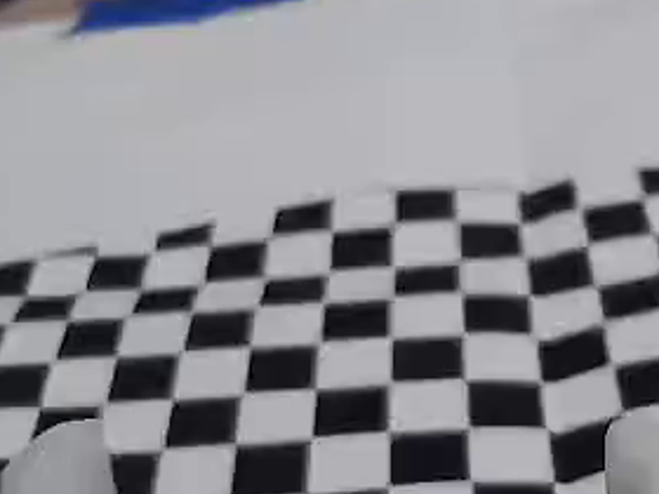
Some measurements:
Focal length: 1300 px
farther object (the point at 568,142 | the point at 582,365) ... point at 568,142
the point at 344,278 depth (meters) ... 0.397
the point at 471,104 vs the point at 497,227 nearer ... point at 497,227
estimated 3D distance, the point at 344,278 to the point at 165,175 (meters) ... 0.106
